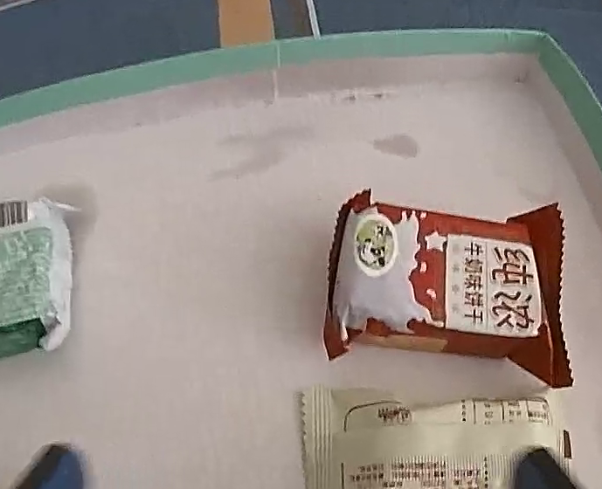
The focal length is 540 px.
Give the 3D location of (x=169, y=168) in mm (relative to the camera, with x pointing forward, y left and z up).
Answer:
(210, 52, 31)

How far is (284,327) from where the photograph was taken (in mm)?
180

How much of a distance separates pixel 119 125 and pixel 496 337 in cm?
17.0

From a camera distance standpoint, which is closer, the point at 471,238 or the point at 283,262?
the point at 471,238

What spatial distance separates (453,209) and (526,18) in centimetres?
13.9

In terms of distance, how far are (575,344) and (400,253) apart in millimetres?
79

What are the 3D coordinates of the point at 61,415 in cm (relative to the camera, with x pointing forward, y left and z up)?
(16.4, 8.2, -5.7)

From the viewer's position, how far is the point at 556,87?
8.51 inches

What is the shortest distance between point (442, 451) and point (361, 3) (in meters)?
0.216

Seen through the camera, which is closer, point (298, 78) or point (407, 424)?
point (407, 424)

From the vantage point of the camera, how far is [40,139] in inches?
8.35

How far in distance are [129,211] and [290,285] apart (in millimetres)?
69

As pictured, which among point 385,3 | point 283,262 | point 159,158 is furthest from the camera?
point 385,3

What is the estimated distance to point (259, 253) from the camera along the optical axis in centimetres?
19.3

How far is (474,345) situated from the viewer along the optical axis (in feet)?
0.537

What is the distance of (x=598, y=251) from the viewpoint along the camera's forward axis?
19.5 centimetres

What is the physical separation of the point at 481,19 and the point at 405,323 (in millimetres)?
184

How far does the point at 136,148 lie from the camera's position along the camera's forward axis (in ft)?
0.703

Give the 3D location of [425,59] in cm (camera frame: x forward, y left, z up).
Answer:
(22.0, -5.4, 8.1)

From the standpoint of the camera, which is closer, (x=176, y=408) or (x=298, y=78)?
(x=176, y=408)

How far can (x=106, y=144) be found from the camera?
215 millimetres

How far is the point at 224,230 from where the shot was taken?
19.7 cm

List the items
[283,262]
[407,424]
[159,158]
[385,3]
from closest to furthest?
[407,424] → [283,262] → [159,158] → [385,3]
